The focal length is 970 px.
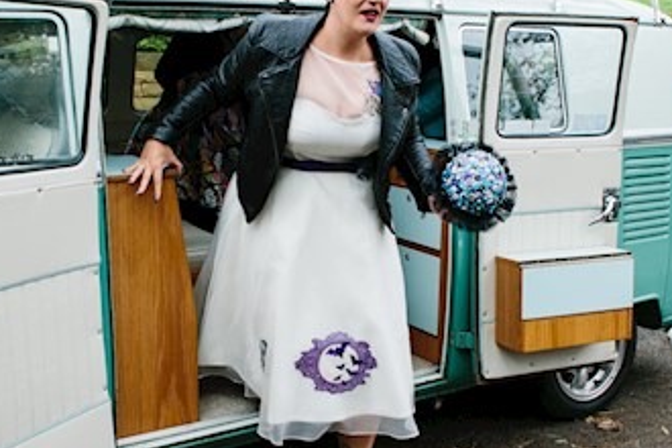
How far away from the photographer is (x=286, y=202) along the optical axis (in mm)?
3825

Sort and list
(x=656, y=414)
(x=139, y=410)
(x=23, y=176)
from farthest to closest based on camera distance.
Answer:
1. (x=656, y=414)
2. (x=139, y=410)
3. (x=23, y=176)

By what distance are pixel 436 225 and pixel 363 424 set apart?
1140 mm

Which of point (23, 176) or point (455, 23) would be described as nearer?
point (23, 176)

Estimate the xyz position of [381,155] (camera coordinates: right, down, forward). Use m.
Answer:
(0.18, -0.27, 3.83)

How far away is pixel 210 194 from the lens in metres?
5.02

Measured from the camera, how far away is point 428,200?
400cm

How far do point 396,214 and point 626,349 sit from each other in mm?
1638

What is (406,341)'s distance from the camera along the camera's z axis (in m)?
4.00

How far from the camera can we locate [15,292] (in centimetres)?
317

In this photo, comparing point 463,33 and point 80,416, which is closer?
point 80,416

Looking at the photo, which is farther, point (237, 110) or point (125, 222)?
point (237, 110)

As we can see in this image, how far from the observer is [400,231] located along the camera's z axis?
4929 mm

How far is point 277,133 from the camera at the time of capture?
3.70 metres

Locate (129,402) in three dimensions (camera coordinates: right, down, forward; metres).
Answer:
(-0.81, 0.69, 3.78)

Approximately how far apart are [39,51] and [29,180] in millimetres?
532

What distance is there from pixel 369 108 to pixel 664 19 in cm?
270

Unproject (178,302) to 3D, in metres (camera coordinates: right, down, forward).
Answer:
(-0.63, 0.31, 3.90)

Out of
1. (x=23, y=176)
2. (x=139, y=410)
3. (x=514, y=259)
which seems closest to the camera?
(x=23, y=176)

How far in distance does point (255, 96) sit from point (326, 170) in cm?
41

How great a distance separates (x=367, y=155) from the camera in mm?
3880

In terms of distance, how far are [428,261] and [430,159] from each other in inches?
24.5

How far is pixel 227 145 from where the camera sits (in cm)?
483
